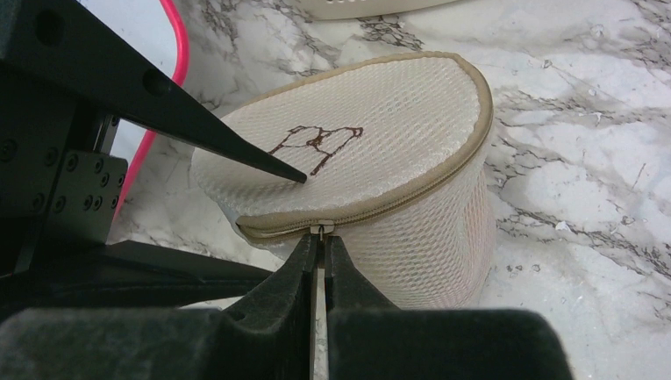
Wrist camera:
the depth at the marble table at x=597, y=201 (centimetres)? approximately 28.1 centimetres
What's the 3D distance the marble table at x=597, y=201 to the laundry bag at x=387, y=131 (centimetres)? approximately 21.0 centimetres
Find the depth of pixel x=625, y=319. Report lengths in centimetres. approximately 26.2 centimetres
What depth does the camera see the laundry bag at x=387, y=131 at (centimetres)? approximately 16.8 centimetres
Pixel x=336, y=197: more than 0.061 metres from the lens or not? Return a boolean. true
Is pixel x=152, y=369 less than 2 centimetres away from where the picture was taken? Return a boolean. false
